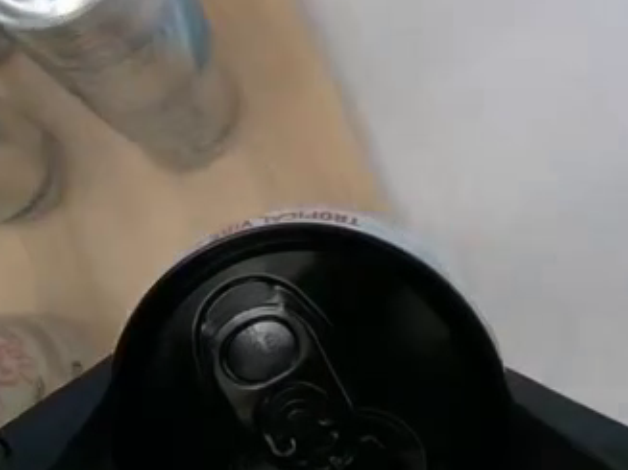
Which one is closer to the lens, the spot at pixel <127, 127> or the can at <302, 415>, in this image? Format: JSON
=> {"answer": "can at <302, 415>"}
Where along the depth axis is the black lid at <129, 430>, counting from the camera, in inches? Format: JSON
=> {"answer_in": 3.5}
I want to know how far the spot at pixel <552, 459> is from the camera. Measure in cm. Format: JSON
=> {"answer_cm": 7.9}
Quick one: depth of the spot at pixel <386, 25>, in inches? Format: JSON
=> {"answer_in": 12.9}
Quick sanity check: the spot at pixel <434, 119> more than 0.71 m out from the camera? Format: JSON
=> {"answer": false}
